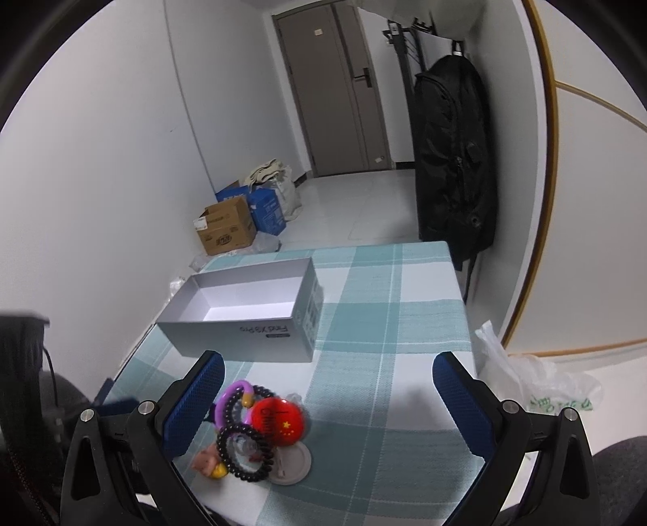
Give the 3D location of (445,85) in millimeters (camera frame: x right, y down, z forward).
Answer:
(200, -338, 297)

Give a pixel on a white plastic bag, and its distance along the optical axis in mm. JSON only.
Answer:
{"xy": [530, 384], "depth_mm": 344}

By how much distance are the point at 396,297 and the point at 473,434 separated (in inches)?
8.78

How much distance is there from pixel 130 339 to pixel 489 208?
1310 millimetres

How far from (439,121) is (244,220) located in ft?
3.311

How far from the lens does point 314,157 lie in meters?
2.390

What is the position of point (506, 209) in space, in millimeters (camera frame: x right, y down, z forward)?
(326, -132, 365)

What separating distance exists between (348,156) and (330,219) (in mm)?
1153

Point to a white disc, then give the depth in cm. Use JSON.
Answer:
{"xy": [291, 465], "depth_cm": 15.0}

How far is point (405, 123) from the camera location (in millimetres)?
1918

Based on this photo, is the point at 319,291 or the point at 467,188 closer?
the point at 319,291

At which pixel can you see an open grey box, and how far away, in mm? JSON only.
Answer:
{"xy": [251, 320], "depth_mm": 207}

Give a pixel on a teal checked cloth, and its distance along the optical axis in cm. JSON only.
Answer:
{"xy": [388, 324], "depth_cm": 25.2}

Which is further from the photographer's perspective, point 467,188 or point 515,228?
point 467,188

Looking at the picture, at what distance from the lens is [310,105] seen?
6.656 ft

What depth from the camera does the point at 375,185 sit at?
1941mm

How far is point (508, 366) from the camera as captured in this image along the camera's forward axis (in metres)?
0.362

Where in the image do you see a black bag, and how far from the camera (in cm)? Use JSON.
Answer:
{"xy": [453, 162], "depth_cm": 36.7}

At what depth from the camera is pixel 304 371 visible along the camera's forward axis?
22.8cm

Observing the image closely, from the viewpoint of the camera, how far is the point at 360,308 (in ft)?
0.921

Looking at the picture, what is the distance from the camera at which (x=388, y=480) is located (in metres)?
0.129

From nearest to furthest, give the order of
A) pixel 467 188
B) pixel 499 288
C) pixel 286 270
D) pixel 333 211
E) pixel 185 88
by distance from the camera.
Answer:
pixel 286 270, pixel 467 188, pixel 499 288, pixel 185 88, pixel 333 211

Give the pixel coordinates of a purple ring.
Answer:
(220, 411)
